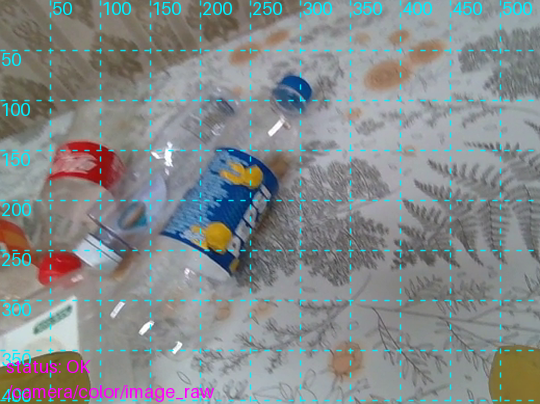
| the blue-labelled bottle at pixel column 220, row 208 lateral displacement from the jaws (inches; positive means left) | 1.6 |
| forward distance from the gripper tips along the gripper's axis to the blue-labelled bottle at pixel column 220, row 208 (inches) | 6.7 |
